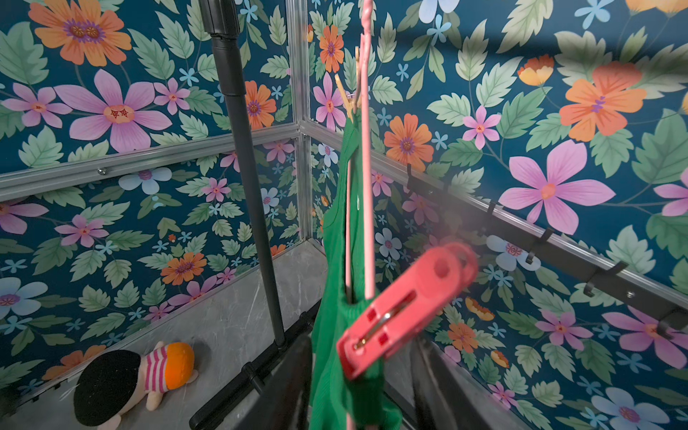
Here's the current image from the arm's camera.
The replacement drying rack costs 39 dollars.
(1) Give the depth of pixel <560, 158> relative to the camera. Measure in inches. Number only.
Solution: 13.6
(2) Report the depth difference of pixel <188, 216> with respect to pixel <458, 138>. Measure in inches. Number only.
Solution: 7.1
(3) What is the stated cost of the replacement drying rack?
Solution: 39 dollars.
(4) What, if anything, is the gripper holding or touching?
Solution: The gripper appears to be holding a red clothespin.
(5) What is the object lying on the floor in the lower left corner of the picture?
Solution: A plush toy.
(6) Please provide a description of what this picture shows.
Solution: The picture shows a red clothespin in front of a hanging green cloth, within an enclosure whose walls bear a colourful floral pattern on a dark blue background, with a plush toy lying on the grey floor.
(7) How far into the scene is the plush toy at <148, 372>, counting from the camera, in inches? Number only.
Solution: 18.7
